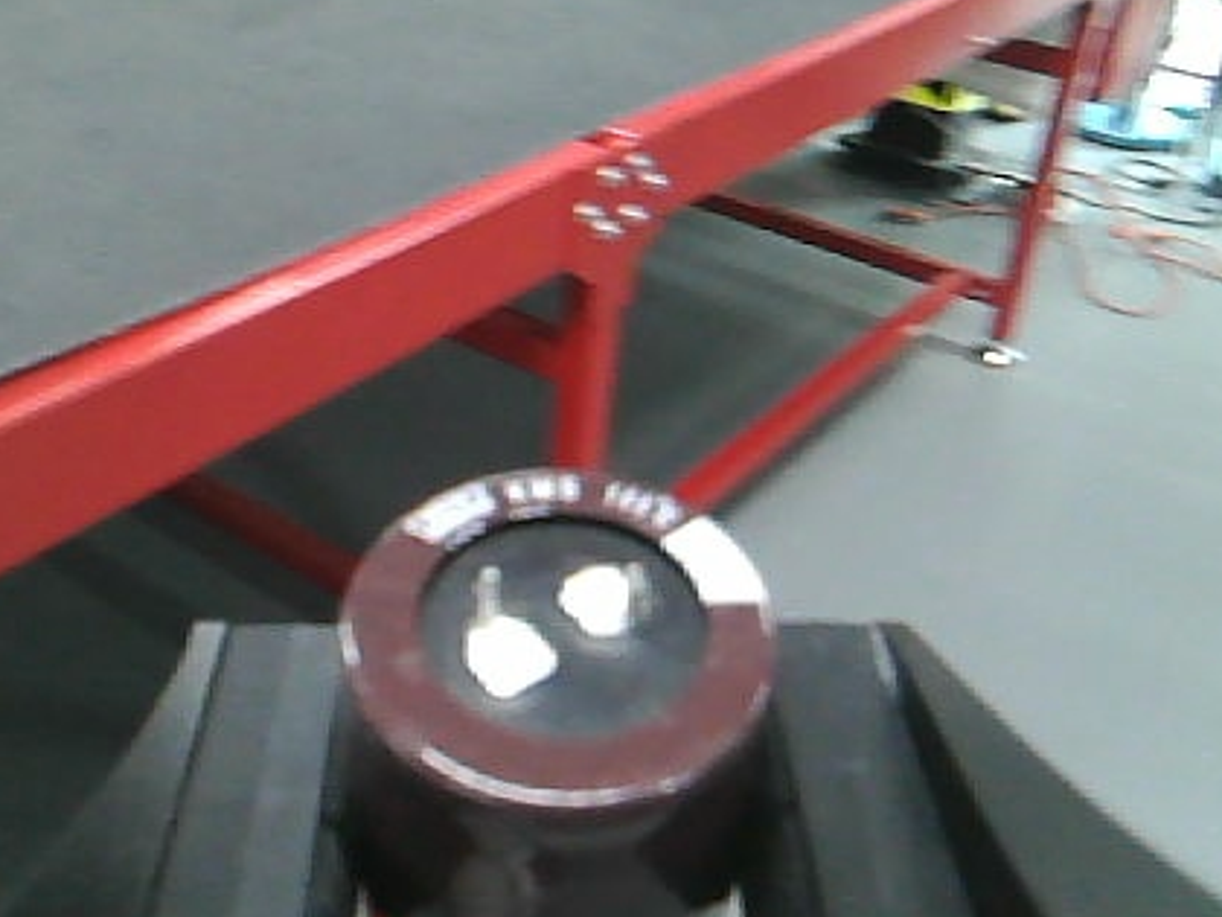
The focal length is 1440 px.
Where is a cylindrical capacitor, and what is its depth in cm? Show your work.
Location: (560, 653)
Edges: (353, 777), (752, 777)
Span in the image = 752 - 353 = 399 px
Actual span ≈ 2.7 cm
Distance = focal length × actual span / span in the image = 1440 × 2.7 / 399 = 9.7 cm
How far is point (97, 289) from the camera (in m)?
0.91
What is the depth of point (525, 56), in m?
1.41
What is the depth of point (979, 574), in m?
1.97
